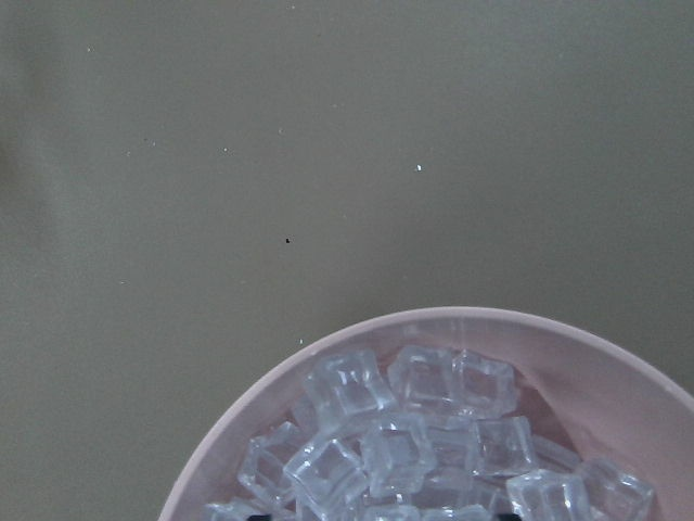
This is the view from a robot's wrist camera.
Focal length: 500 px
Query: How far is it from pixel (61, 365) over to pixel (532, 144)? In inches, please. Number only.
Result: 10.9
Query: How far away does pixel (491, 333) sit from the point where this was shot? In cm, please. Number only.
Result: 17.3
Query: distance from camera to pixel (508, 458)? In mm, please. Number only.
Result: 192
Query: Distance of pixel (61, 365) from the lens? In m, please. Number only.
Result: 0.265
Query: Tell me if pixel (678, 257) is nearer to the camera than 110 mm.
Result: no
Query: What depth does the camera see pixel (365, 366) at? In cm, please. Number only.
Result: 17.7
